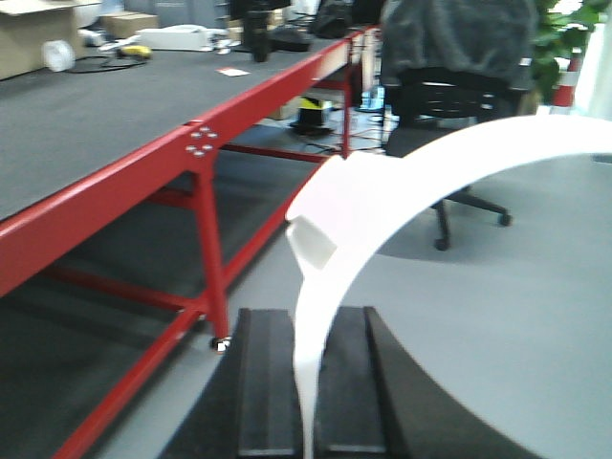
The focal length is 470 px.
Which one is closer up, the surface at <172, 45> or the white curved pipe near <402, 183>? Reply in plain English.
I'd say the white curved pipe near <402, 183>.
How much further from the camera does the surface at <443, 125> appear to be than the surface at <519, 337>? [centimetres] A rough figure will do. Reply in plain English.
By about 65 cm.
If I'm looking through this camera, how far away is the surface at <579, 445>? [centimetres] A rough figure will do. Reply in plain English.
Somewhere near 122 cm.
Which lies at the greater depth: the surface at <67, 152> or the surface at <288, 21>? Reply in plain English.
Farther: the surface at <288, 21>
